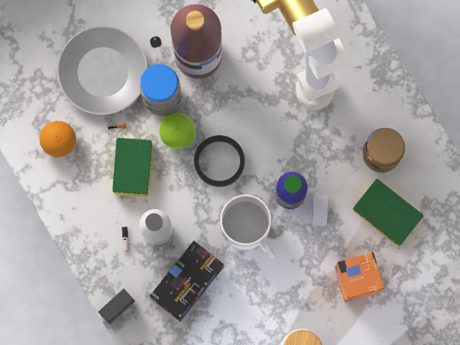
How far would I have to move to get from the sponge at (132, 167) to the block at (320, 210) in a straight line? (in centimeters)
Going straight from the sponge at (132, 167) to the block at (320, 210) covers 35 cm.
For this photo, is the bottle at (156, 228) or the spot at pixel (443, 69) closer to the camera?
For the bottle at (156, 228) versus the spot at pixel (443, 69), closer to the camera is the bottle at (156, 228).
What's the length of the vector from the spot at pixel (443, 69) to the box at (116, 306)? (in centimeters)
Measured point to point, the spot at pixel (443, 69) and the box at (116, 306) are 132 cm apart.
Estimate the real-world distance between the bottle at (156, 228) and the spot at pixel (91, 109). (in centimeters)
The distance from the bottle at (156, 228) to the spot at pixel (91, 109) is 31 cm.
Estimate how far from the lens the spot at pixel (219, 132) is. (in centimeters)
From the look of it, the spot at pixel (219, 132) is 345 cm from the camera.
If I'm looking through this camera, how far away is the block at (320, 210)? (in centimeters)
The camera sees the block at (320, 210) at a depth of 341 cm.
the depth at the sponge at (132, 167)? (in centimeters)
The distance from the camera to the sponge at (132, 167) is 341 cm.
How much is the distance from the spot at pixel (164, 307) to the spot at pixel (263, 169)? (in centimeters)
The Euclidean distance from the spot at pixel (164, 307) to the spot at pixel (263, 169) measures 32 cm.
